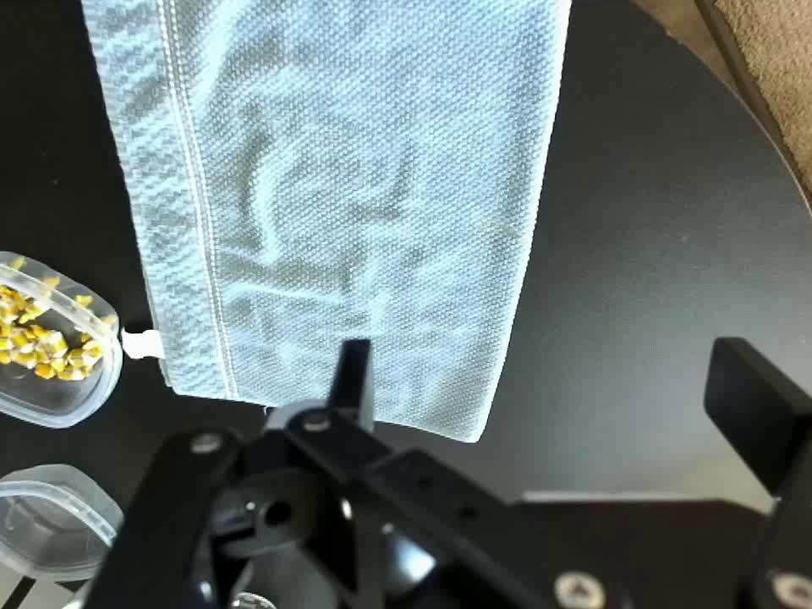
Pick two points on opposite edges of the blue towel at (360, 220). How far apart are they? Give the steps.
Actual size ≈ 33.4 cm
Opposite edges: (134, 220), (534, 220)
Size in the image = 534 - 134 = 400 px
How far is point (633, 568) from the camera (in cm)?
8.2
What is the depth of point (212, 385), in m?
0.638
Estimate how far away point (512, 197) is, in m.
0.490
